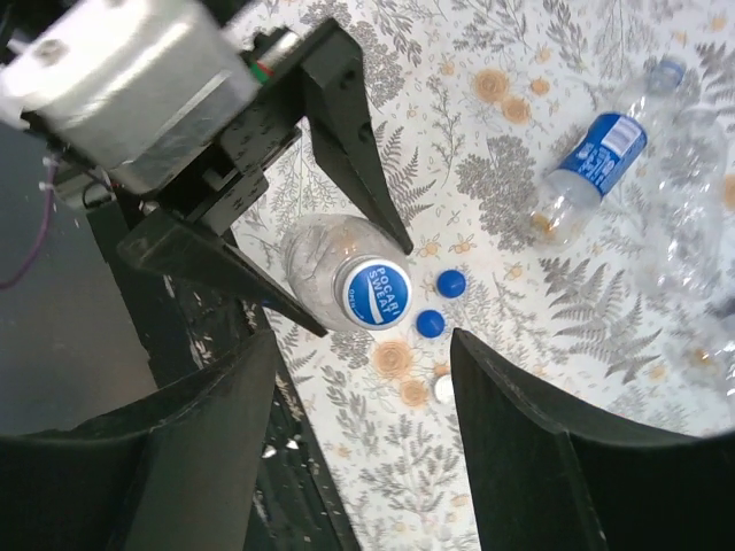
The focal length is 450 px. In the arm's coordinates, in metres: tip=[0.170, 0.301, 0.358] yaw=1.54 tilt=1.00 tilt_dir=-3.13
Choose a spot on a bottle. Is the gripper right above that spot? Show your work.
Bottle: at (346, 269)
Going straight down, the gripper lands at: (389, 339)
Gap right in the image ≈ -0.012 m
Gap up in the image ≈ 0.031 m
Image right, in the arm's axes = (cos(yaw), sin(yaw)) = (cos(1.54), sin(1.54)) = (0.031, 1.000)
Image up, in the arm's axes = (-sin(yaw), cos(yaw)) = (-1.000, 0.031)
Move = gap right × image right + gap up × image up = -0.012 × (0.031, 1.000) + 0.031 × (-1.000, 0.031) = (-0.031, -0.011) m
New position = tip + move = (0.170, 0.301) + (-0.031, -0.011) = (0.139, 0.290) m
Length of the move = √((-0.031)² + (-0.011)²) = 0.033 m
Lined up (within 0.02 m)? 0.033 ≥ 0.02, so no
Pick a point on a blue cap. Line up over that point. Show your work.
Blue cap: at (453, 281)
Going straight down, the gripper lands at: (389, 339)
Gap right in the image ≈ 0.068 m
Gap up in the image ≈ 0.062 m
Image right, in the arm's axes = (cos(yaw), sin(yaw)) = (cos(1.54), sin(1.54)) = (0.031, 1.000)
Image up, in the arm's axes = (-sin(yaw), cos(yaw)) = (-1.000, 0.031)
Move = gap right × image right + gap up × image up = 0.068 × (0.031, 1.000) + 0.062 × (-1.000, 0.031) = (-0.060, 0.070) m
New position = tip + move = (0.170, 0.301) + (-0.060, 0.070) = (0.110, 0.371) m
Length of the move = √((-0.060)² + 0.070²) = 0.092 m
Already lined up (within 0.02 m)? 0.092 ≥ 0.02, so no
